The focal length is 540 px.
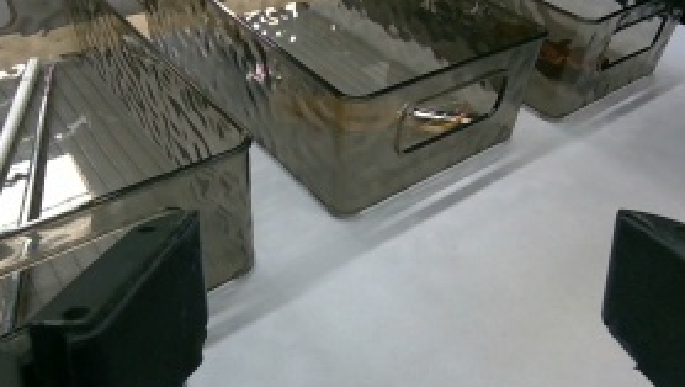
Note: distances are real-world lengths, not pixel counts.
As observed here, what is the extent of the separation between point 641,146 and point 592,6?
171 millimetres

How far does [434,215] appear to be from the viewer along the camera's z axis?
30.0cm

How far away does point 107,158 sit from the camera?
1.038ft

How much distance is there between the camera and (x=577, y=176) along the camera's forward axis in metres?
0.334

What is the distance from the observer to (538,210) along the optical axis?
0.307m

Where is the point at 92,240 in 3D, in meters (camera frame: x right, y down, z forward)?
(-0.089, 0.017, 0.193)

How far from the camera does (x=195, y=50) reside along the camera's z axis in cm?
36.3

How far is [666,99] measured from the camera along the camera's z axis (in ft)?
1.360

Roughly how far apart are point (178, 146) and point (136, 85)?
0.053 m

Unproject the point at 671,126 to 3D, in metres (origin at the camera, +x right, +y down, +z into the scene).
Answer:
(0.243, -0.049, 0.384)

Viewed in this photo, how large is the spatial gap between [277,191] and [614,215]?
0.650ft

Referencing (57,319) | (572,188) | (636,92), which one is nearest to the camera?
(57,319)

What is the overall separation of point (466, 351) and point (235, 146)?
135mm

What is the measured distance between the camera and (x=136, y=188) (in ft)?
0.624

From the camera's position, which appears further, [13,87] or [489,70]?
[13,87]

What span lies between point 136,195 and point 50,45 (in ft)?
0.870

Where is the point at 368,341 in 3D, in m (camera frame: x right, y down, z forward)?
(0.012, 0.066, 0.236)

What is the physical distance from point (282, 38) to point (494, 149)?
0.207 m

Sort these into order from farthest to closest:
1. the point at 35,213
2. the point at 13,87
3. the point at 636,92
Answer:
the point at 636,92
the point at 13,87
the point at 35,213

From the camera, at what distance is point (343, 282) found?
26.0 centimetres

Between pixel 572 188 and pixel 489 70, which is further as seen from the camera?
pixel 572 188

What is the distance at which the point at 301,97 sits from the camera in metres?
0.271

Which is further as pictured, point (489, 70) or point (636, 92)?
point (636, 92)
